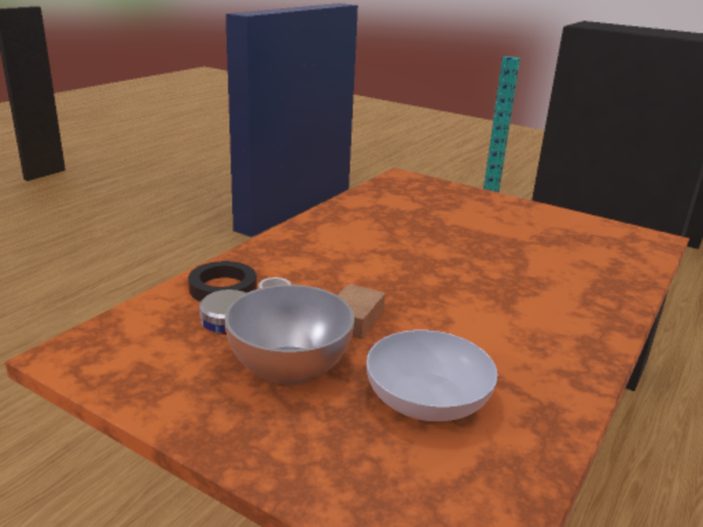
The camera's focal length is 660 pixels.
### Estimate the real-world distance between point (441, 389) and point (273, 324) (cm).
26.1

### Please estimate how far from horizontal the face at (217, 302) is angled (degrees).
0

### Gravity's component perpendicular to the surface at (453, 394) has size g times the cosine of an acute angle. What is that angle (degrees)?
1

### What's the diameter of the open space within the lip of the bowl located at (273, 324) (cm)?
16.6

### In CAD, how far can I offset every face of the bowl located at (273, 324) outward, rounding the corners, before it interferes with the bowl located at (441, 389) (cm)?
2.9

